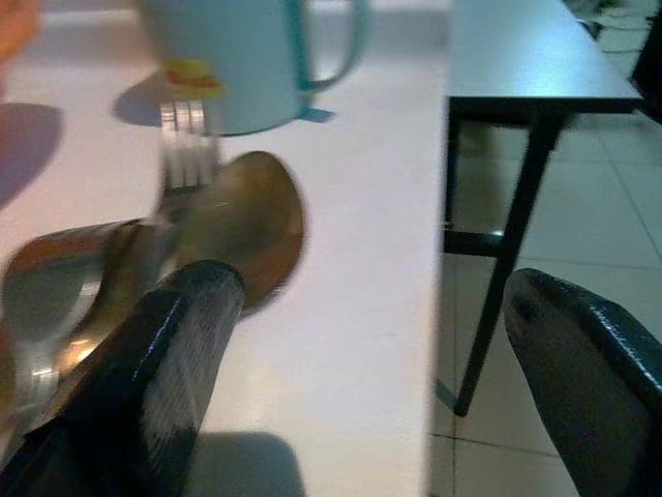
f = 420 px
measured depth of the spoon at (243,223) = 15.3 cm
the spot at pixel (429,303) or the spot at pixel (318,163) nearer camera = the spot at pixel (429,303)
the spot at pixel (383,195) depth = 16.9 cm
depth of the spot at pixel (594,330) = 7.0 cm
